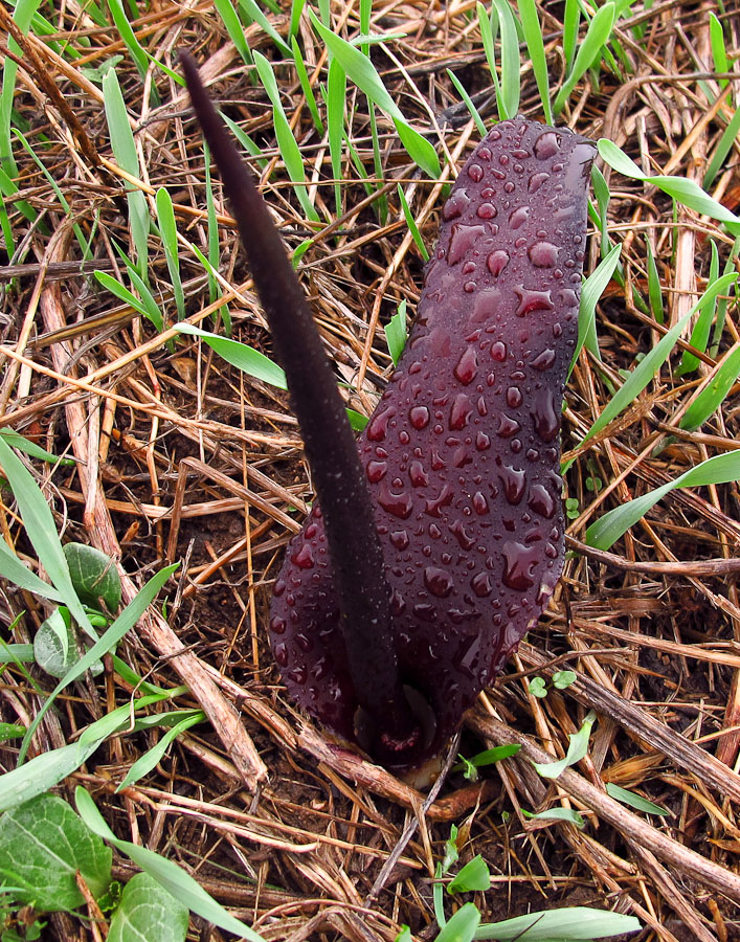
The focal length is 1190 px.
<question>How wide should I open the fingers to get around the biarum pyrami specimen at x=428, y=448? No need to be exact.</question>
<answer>I'd say 6 centimeters.</answer>
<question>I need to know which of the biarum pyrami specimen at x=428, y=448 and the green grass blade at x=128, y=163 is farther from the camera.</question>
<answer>The green grass blade lies farther out.</answer>
